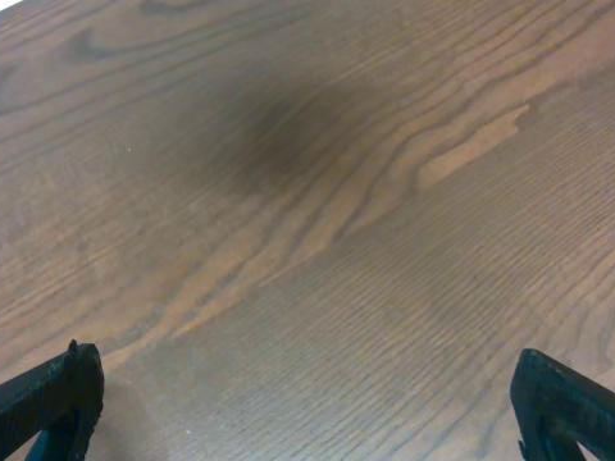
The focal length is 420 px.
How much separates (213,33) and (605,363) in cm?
41.6

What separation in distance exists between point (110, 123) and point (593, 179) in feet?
1.33

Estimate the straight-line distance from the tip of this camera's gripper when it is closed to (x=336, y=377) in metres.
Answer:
0.22

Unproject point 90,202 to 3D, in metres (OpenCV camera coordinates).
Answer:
(-0.177, -0.023, 0.337)

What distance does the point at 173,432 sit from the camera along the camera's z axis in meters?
0.29

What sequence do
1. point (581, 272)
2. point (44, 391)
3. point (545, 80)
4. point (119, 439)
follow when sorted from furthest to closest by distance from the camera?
1. point (545, 80)
2. point (581, 272)
3. point (119, 439)
4. point (44, 391)

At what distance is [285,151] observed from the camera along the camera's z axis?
0.35 m

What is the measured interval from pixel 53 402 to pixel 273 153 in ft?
0.94

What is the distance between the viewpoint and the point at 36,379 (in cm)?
7.4

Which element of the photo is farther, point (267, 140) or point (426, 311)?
point (267, 140)

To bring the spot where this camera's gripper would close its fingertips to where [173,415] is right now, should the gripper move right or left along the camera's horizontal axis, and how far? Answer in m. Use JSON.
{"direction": "left", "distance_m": 0.095}

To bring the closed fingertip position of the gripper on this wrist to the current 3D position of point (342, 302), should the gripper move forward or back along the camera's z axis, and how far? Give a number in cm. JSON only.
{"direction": "forward", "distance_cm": 21.9}

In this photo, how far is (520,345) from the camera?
0.30 metres

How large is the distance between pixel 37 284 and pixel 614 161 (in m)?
0.47

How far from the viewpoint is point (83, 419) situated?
0.09 m

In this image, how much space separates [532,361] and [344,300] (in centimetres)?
22.8

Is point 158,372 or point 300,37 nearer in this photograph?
point 158,372

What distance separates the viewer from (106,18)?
38.3 centimetres

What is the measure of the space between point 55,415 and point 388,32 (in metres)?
0.39

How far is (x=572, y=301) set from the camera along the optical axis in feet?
1.02

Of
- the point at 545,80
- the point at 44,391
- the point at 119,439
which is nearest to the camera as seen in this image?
the point at 44,391

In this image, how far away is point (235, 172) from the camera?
1.122ft

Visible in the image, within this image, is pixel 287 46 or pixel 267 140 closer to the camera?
pixel 267 140

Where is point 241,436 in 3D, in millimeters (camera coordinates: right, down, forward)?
(-46, 144, 291)

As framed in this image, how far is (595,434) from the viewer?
6.9 centimetres

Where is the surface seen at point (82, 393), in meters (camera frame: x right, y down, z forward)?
(-0.048, 0.035, 0.088)

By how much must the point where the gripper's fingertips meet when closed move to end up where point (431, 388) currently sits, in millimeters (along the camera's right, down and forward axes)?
(89, 79, 202)
